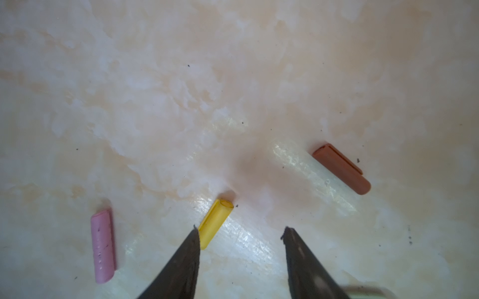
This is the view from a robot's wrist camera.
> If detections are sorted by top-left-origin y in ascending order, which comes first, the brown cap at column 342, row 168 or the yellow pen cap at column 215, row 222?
the brown cap
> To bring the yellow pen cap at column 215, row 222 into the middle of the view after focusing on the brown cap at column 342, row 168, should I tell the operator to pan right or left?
left
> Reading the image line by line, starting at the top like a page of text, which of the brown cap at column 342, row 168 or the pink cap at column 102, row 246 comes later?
the pink cap
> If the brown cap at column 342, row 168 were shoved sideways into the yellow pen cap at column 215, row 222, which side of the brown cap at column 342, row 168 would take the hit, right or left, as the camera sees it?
left
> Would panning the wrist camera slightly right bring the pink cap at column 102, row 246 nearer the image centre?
no
